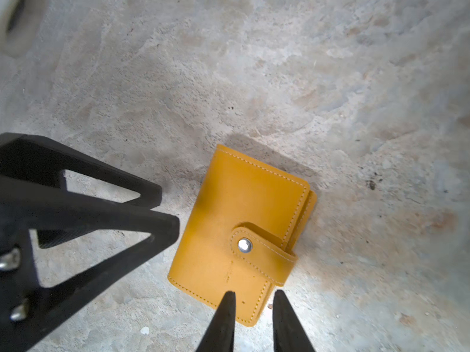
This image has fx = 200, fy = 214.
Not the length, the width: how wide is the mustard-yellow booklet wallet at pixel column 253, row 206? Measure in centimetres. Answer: About 8.1 cm, judging by the image.
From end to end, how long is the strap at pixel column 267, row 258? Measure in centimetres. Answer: Probably 4.5 cm.
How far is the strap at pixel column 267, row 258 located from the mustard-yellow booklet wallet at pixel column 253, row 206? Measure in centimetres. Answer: That's roughly 3.3 cm.
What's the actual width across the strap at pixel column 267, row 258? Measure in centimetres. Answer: Roughly 2.0 cm.
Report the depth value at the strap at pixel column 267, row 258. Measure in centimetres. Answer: The depth is 13.1 cm.
